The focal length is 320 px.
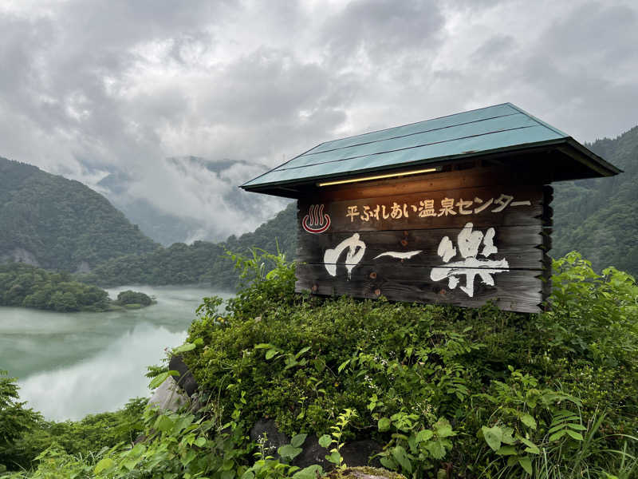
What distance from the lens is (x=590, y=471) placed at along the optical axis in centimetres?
193

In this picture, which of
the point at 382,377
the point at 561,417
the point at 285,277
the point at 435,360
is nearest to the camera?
the point at 561,417

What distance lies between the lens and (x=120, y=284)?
58250 mm

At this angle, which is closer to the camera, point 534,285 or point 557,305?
point 534,285

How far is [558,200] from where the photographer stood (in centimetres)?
4531

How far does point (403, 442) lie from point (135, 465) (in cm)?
193

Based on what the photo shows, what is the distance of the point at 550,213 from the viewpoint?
375 cm

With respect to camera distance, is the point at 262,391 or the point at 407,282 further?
the point at 407,282

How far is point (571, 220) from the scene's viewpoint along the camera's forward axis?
128 feet

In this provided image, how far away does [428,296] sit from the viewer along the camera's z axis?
13.3ft

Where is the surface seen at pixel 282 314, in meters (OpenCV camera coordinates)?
(-0.51, 1.07, 4.48)

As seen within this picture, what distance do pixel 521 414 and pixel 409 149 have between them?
3.01 meters

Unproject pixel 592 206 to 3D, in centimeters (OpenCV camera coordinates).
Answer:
(3496, -422, 4041)

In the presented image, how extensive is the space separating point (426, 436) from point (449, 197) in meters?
2.87

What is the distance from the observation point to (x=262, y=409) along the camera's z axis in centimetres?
288

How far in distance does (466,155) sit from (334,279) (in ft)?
8.42

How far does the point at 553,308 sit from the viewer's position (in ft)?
12.5

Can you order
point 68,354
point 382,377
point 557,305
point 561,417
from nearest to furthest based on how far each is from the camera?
point 561,417
point 382,377
point 557,305
point 68,354

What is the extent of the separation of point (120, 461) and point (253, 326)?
63.8 inches

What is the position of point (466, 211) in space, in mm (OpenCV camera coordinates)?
(1815, -349, 3906)

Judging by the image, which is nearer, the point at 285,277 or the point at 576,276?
the point at 576,276

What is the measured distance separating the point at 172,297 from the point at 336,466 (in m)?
66.8

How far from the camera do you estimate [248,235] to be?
95.4 feet
